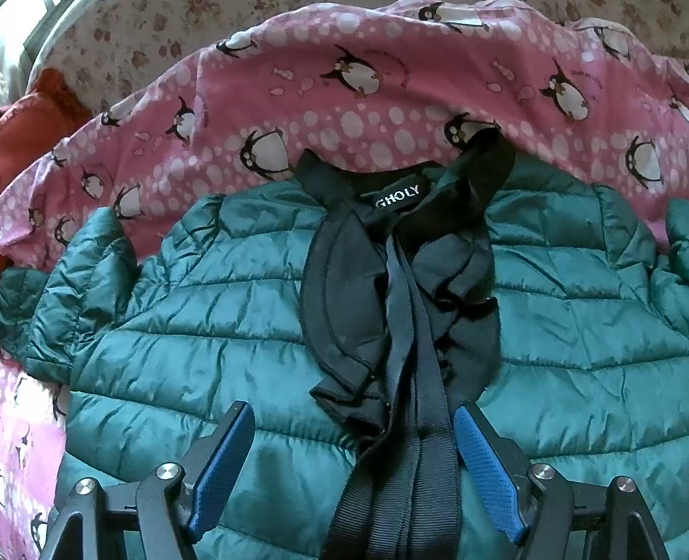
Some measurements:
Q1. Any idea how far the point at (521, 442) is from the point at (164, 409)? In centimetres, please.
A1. 17.5 cm

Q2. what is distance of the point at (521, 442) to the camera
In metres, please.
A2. 0.100 m

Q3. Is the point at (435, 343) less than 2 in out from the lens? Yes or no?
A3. No

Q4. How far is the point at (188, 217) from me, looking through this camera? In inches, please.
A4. 10.9 in

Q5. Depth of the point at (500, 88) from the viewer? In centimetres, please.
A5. 20.9 cm

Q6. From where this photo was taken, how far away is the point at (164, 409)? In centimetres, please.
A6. 14.1 cm

